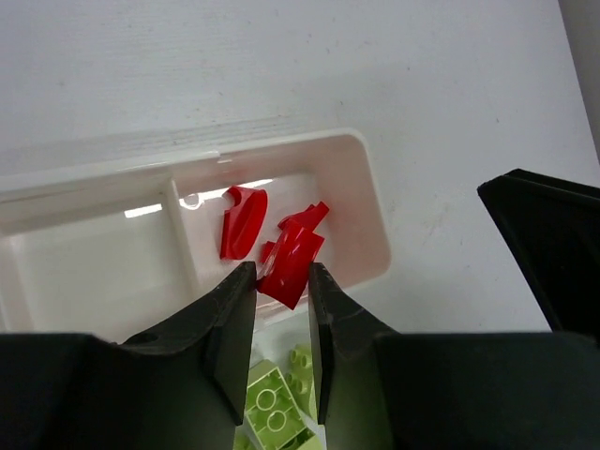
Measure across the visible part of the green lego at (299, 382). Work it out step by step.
Real span ≈ 4.1 cm
Opposite edges: (296, 345), (302, 410)
Span in pixels = √((302 - 296)² + (410 - 345)²) = 65 px
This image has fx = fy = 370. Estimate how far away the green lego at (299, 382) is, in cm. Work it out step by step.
Depth = focal length × real span / span in pixels = 370 × 4.1 / 65 = 23.3 cm
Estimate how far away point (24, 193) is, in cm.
15.6
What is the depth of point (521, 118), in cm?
39.9
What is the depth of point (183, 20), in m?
0.248
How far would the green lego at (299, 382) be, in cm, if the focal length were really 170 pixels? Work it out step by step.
Depth = focal length × real span / span in pixels = 170 × 4.1 / 65 = 10.7 cm
